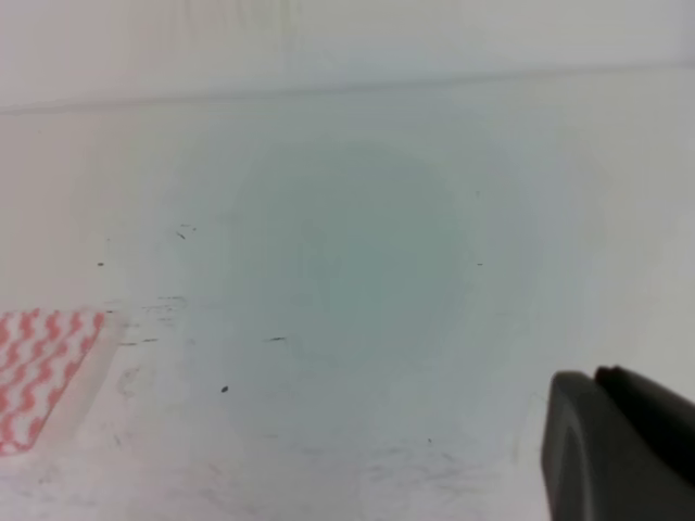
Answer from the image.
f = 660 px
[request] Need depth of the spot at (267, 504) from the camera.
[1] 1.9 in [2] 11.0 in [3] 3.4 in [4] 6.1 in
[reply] 2
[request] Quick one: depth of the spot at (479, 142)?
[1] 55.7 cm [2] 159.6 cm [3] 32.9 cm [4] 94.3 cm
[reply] 1
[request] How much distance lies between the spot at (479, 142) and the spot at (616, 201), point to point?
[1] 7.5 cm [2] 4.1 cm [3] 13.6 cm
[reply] 3
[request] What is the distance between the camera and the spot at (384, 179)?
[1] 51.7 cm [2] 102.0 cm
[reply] 1
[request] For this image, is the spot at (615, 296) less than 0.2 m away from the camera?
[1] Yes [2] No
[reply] 2
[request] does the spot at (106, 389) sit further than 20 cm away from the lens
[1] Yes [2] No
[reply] 1
